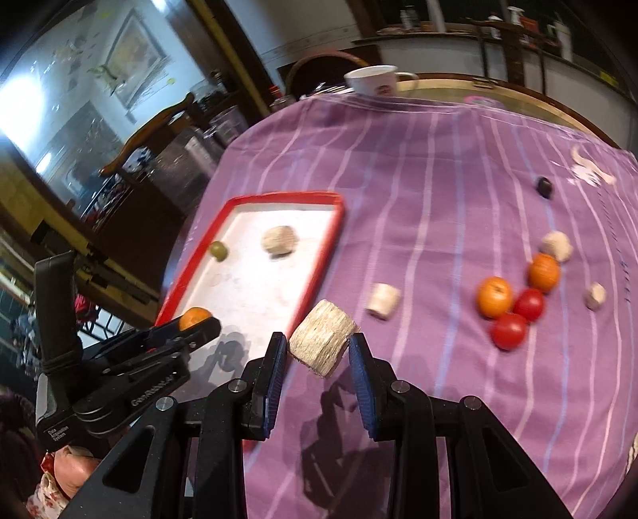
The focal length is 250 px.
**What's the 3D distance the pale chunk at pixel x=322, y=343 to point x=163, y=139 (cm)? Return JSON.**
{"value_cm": 83.8}

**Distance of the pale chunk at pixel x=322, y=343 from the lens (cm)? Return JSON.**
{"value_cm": 11.7}

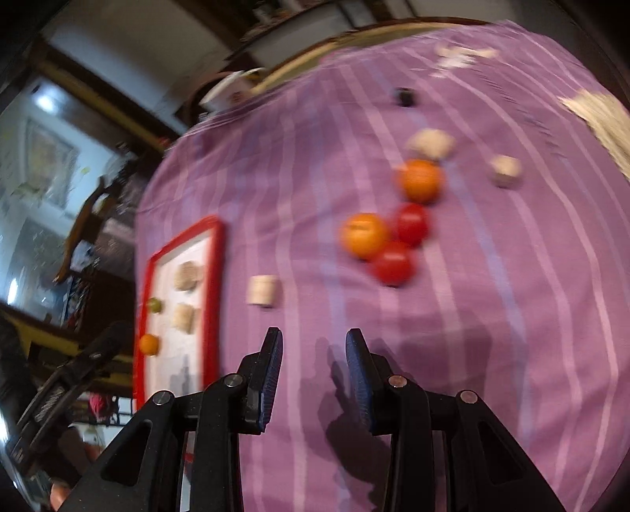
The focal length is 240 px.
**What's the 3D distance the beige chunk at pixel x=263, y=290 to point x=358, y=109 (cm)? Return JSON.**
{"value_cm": 24.1}

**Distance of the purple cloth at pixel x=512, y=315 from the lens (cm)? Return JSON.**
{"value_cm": 11.4}

